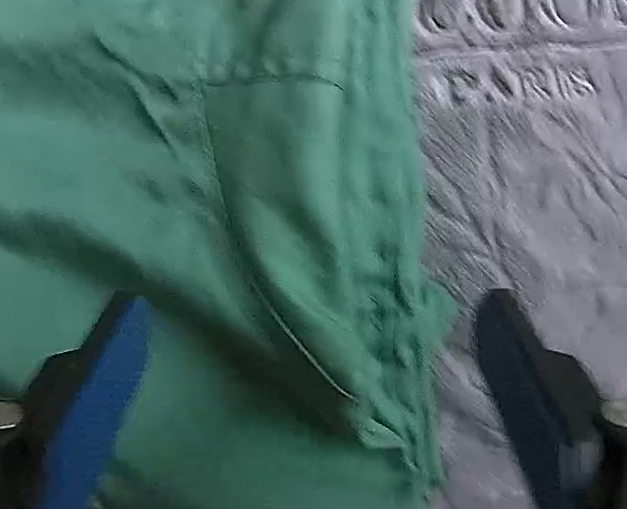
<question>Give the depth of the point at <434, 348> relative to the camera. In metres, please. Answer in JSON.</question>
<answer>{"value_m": 0.199}</answer>
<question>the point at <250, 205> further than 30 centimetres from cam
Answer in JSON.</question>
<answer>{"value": false}</answer>
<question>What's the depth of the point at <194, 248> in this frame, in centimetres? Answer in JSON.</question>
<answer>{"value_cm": 18.9}</answer>
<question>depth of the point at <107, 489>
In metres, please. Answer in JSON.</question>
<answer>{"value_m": 0.203}</answer>
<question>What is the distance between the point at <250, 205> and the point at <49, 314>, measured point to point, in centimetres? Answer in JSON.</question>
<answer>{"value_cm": 10.1}</answer>
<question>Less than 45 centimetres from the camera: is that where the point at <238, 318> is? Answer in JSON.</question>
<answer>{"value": true}</answer>
